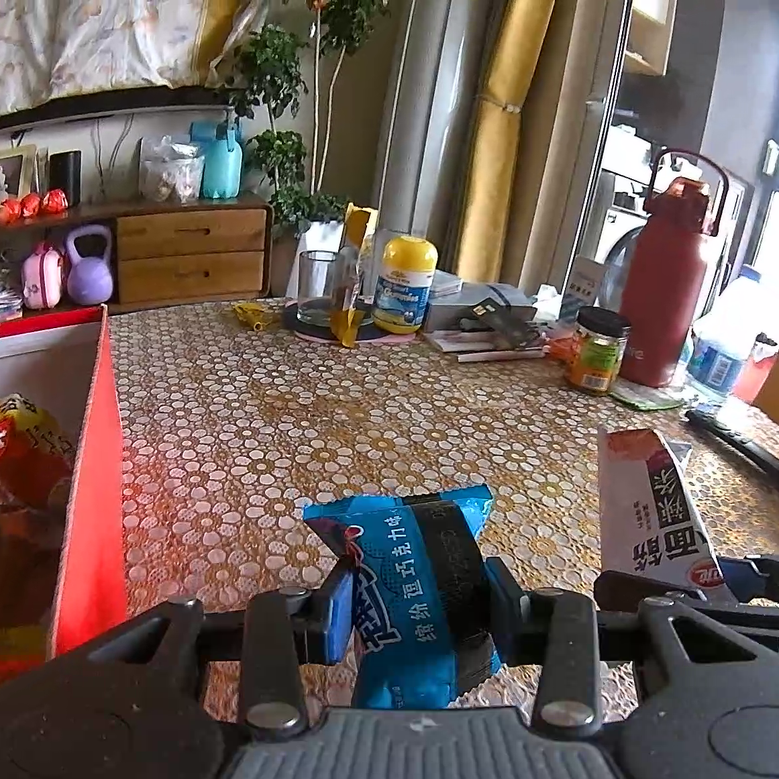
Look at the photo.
If one person said the black remote is left of the blue packet seen at column 420, row 601 and another said the blue packet seen at column 420, row 601 is left of the black remote, which claim would be wrong, the second claim or the first claim? Return JSON. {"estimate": "the first claim"}
Told to pick the object farther left in the photo, which should the robot choose: the yellow bottle seen at column 409, row 258 or the black remote? Return JSON. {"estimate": "the yellow bottle"}
With two side-by-side cameras at this spot, which would have the smaller pixel offset between views: the yellow bottle seen at column 409, row 258 or the blue packet seen at column 420, row 601? Return JSON. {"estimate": "the yellow bottle"}
If the black remote and the blue packet seen at column 420, row 601 were lined up directly in front of the lens without changing how far each is from it, which would stay fully visible, the black remote or the blue packet seen at column 420, row 601? Return JSON. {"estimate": "the blue packet"}
